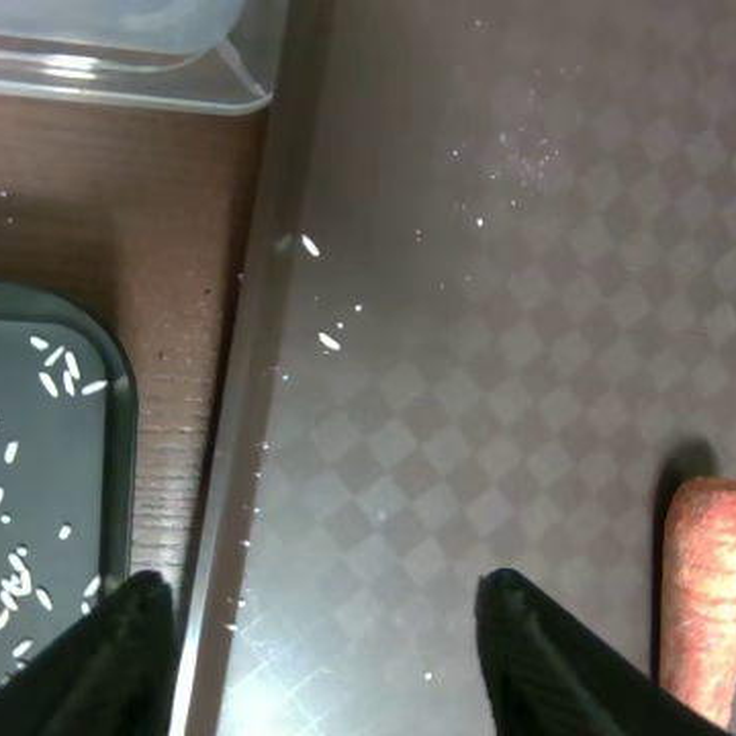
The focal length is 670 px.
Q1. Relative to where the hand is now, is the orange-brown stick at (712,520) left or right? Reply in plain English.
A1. The lateral correction needed for the orange-brown stick at (712,520) is to the right.

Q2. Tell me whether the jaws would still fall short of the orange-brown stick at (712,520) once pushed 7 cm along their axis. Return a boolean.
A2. True

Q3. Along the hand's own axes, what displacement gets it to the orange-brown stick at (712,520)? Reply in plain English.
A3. The fingertips will meet the orange-brown stick at (712,520) after a gripper-frame move of 12.3 cm to the right, 6.0 cm down and 9.3 cm forward.

